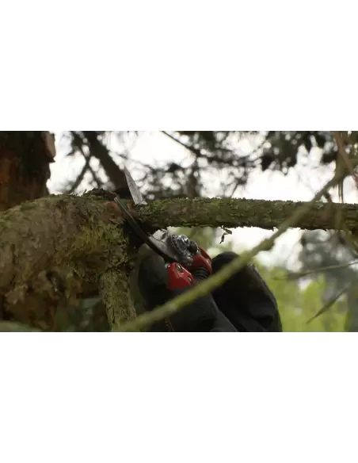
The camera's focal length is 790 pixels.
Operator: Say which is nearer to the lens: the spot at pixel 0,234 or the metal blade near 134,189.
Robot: The spot at pixel 0,234.
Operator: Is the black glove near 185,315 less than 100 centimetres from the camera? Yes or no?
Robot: Yes.
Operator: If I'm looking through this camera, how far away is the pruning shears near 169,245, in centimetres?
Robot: 68.8 centimetres.
